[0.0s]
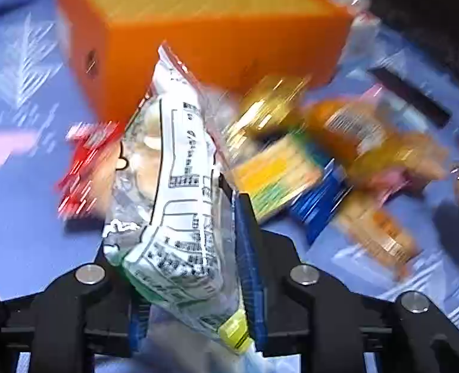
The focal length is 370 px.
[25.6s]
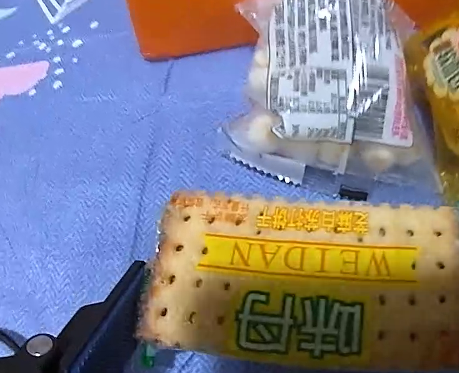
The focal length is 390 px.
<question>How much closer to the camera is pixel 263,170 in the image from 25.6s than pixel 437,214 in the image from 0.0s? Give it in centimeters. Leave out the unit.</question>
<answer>21.3</answer>
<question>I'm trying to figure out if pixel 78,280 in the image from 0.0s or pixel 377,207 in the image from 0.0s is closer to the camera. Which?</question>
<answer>pixel 78,280 in the image from 0.0s</answer>
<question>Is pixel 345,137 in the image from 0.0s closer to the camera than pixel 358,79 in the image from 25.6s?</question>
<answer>No.</answer>
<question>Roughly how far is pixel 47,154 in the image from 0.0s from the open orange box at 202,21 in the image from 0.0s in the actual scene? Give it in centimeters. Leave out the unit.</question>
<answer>18.4</answer>
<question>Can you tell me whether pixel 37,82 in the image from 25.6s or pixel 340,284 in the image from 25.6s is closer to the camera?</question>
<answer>pixel 340,284 in the image from 25.6s</answer>
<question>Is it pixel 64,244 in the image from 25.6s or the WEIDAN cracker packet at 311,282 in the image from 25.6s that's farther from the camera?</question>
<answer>pixel 64,244 in the image from 25.6s</answer>
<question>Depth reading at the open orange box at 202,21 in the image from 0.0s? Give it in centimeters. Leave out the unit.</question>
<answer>29.6</answer>
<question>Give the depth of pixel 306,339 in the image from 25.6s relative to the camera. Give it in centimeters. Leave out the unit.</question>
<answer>9.0</answer>
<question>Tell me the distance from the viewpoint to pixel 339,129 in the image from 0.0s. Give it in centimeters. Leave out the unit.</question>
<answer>28.5</answer>
